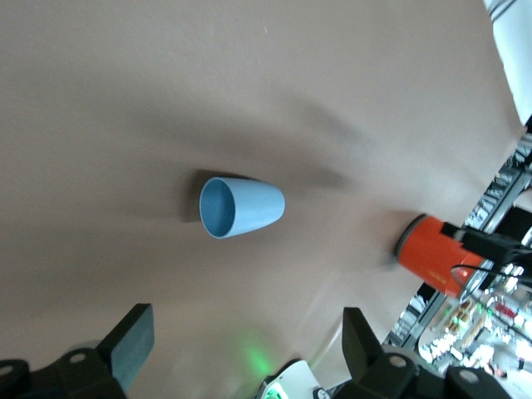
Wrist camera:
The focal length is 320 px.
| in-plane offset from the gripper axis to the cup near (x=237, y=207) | left 0.027 meters, up 0.038 meters |
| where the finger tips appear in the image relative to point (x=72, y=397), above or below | above |
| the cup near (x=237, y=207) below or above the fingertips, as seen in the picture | above |
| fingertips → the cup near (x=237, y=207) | 0.227 meters |
